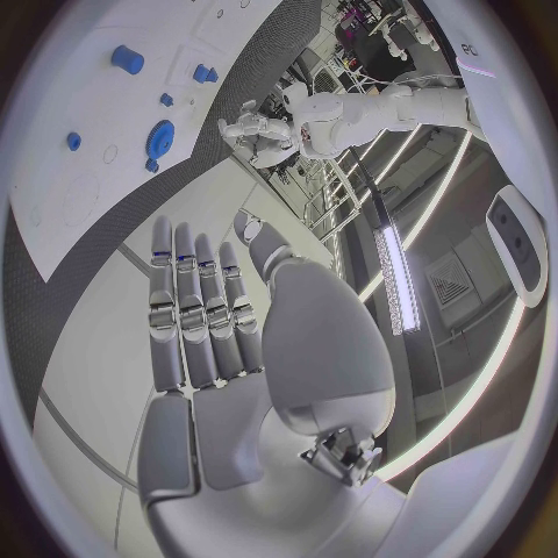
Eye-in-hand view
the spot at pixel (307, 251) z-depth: 127 centimetres
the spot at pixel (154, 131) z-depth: 17 centimetres
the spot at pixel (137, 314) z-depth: 84 centimetres
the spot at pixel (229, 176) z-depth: 108 centimetres
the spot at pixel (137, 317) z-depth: 84 centimetres
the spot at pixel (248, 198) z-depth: 115 centimetres
